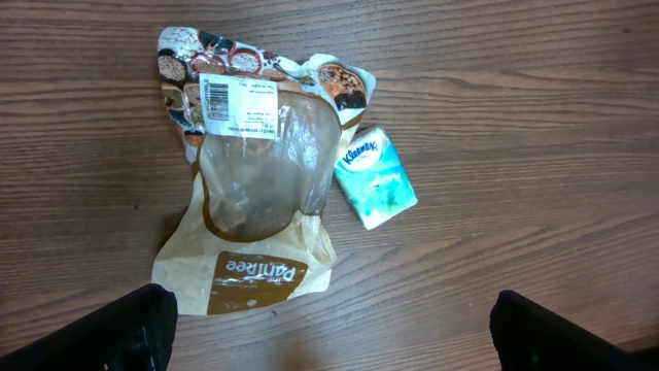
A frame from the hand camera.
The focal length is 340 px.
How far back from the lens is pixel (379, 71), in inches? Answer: 11.2 inches
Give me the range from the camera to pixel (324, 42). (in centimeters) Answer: 26.9 centimeters
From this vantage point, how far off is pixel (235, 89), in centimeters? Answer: 21.2 centimeters
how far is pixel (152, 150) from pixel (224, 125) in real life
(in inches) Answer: 3.2 inches
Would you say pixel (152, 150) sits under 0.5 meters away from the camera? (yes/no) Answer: yes
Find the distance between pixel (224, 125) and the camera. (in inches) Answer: 8.6 inches
